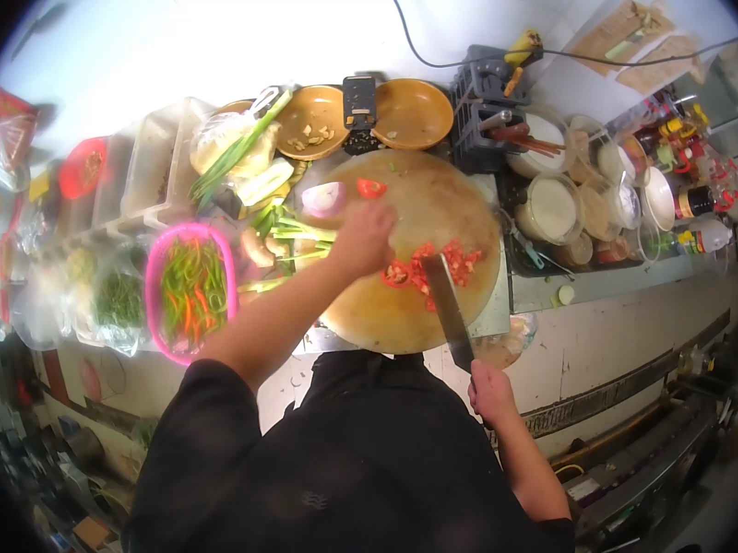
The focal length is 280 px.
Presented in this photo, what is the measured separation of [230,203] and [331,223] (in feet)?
0.83

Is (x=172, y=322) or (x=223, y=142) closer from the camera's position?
(x=223, y=142)

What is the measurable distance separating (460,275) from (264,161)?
45.8 cm

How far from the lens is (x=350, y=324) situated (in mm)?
569

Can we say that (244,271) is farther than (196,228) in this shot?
Yes

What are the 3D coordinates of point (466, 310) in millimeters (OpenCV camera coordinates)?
(203, 70, 565)

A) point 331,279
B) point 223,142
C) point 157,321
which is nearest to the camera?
point 331,279

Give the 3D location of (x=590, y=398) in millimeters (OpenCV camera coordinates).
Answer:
(1435, 812, 1303)

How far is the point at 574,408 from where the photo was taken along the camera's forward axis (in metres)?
1.34

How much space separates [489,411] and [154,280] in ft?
2.45

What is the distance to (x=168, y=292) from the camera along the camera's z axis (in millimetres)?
545

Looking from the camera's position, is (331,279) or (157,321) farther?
(157,321)

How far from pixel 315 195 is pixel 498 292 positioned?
43.9 centimetres

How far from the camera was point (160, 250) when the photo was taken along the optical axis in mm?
542

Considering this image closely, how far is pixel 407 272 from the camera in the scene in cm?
54.5

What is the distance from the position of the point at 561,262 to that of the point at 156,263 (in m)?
0.97

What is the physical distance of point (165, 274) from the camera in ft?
1.79

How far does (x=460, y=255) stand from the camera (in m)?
0.56

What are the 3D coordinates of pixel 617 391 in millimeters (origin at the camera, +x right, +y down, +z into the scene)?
(1751, 835, 1298)

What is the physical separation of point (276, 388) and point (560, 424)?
1.77m

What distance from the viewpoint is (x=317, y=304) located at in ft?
1.34

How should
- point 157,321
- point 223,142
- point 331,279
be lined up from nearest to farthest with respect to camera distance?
1. point 331,279
2. point 223,142
3. point 157,321

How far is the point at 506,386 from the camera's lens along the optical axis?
391 millimetres
